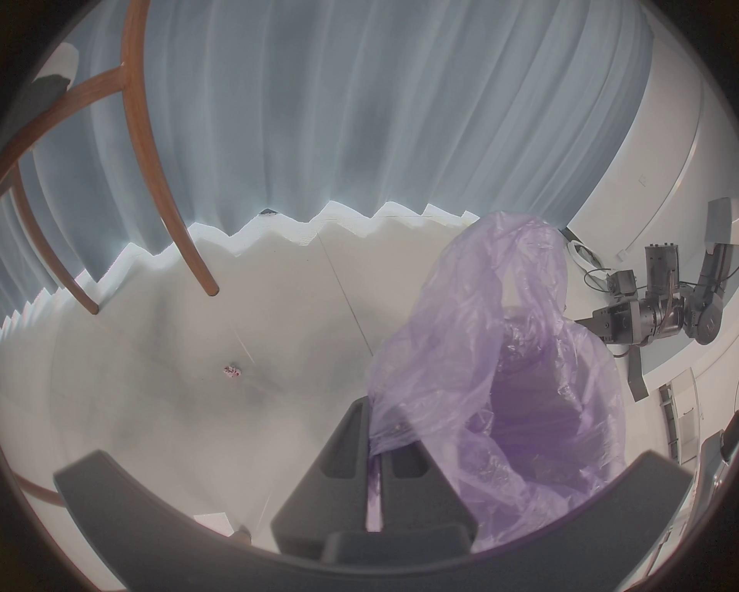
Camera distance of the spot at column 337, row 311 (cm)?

Approximately 39.6 centimeters

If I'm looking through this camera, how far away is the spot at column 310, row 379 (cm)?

Approximately 30.5 centimeters

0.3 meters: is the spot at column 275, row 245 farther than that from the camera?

Yes

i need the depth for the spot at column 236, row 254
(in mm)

Approximately 422 millimeters

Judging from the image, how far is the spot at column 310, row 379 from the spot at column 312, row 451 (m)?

Approximately 0.111 meters

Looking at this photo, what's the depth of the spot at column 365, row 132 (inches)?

Approximately 15.7 inches

